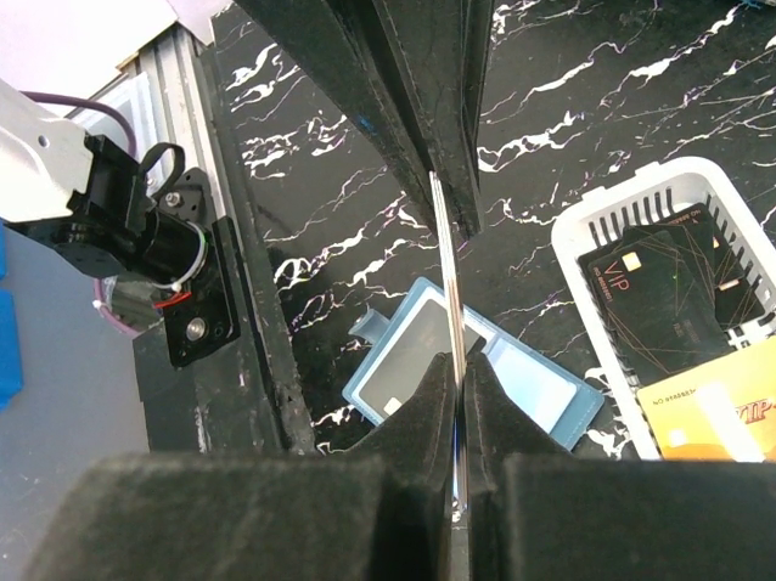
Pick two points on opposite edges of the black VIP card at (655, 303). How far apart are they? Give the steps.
Real size ~ 8.4 cm
Edges: (630, 244), (683, 369)
Size in pixels = sqrt((683 - 630)**2 + (369 - 244)**2) = 136 px
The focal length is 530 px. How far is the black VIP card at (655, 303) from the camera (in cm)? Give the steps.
Depth = focal length * real size / size in pixels = 530 * 8.4 / 136 = 32.7 cm
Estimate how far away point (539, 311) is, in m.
0.36
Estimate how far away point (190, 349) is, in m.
0.46
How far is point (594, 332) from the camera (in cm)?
30.1
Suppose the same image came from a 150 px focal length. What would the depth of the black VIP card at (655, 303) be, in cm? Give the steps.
Depth = focal length * real size / size in pixels = 150 * 8.4 / 136 = 9.3 cm
